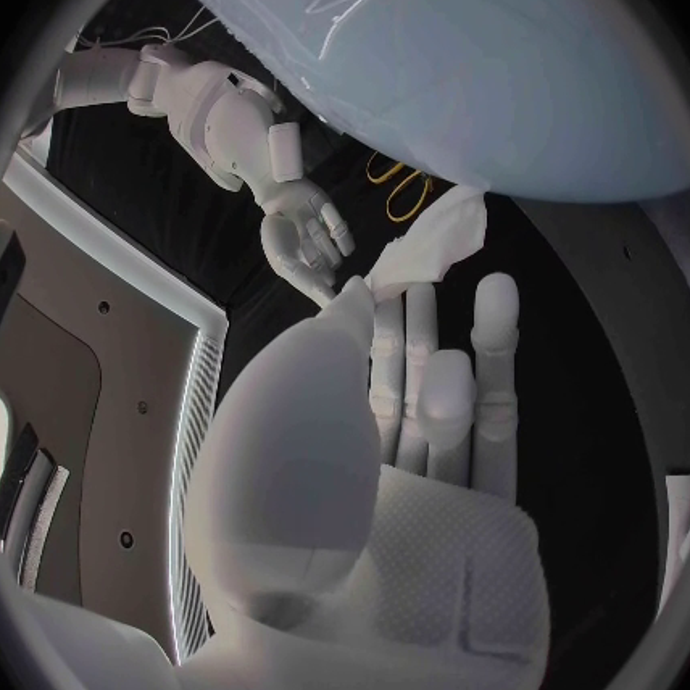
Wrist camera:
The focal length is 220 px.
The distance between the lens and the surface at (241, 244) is 1081 millimeters.
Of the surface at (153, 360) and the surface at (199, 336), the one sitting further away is the surface at (199, 336).
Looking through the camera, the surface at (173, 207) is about 856 millimeters away.
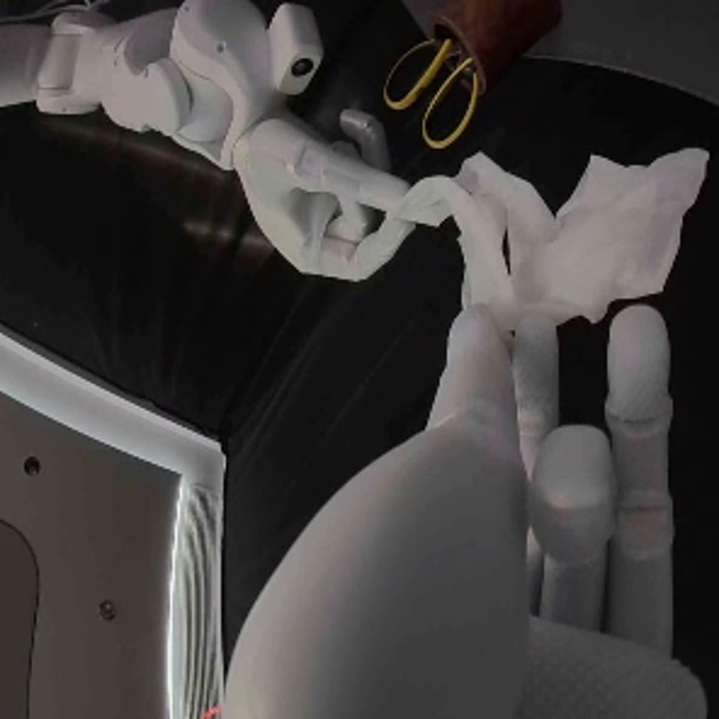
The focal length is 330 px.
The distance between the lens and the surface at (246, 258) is 1078 millimeters.
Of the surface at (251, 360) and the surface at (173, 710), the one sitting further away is the surface at (251, 360).
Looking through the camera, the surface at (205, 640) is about 942 millimeters away.
